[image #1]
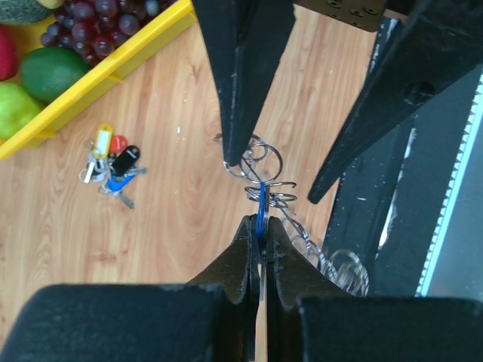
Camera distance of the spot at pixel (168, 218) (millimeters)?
~441 millimeters
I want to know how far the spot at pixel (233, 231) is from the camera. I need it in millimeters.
~422 millimeters
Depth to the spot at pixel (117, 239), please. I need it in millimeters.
~462 millimeters
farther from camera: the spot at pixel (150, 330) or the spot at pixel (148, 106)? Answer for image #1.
the spot at pixel (148, 106)
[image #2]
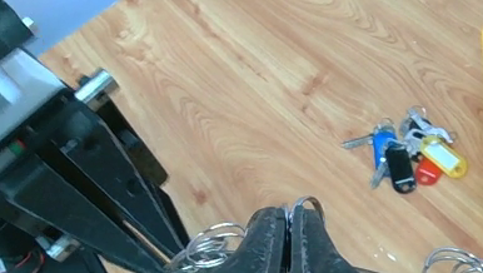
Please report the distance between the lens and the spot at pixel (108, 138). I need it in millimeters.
~246 millimeters
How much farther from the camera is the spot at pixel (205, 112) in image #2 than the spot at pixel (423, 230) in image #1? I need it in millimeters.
242 millimeters
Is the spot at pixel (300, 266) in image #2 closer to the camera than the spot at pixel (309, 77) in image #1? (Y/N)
Y
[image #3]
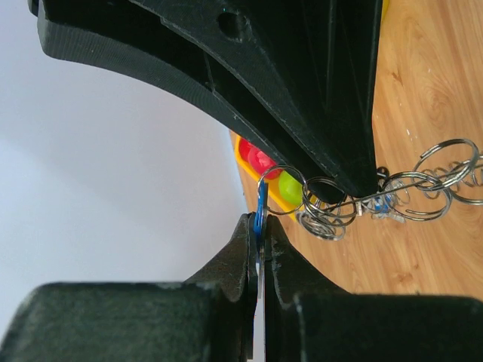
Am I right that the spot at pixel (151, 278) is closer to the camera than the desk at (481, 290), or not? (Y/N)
N
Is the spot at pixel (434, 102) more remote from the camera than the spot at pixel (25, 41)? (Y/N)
N
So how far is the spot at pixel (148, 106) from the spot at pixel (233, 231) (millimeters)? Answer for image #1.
~196 millimeters
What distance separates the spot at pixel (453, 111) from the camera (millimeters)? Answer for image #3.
~361 millimeters
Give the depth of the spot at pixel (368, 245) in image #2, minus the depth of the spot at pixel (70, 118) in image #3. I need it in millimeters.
-276 millimeters
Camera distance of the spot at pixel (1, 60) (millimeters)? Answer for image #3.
~705 millimeters
